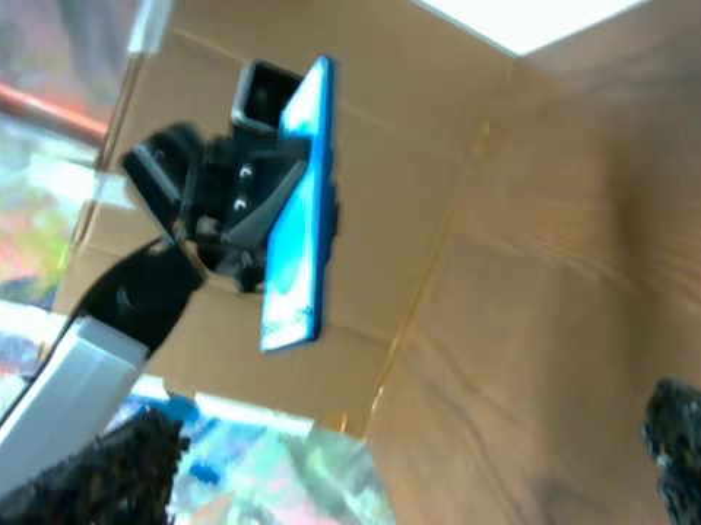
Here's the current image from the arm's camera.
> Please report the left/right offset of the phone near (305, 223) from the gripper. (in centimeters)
4.4 cm left
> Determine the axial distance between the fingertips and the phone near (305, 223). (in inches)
6.0 in
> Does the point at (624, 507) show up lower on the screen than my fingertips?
yes
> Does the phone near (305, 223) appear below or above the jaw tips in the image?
above
